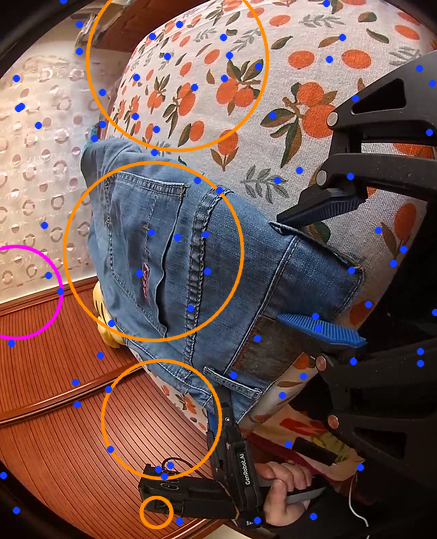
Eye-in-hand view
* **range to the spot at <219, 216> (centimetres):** 11.8
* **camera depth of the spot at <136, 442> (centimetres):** 59.4
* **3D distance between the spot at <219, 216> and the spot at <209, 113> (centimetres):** 11.9
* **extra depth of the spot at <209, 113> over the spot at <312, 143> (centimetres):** 4.4
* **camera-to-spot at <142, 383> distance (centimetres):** 86.7
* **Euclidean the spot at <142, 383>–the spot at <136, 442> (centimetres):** 31.8
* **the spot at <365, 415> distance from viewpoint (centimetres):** 4.5
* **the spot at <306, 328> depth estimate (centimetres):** 8.6
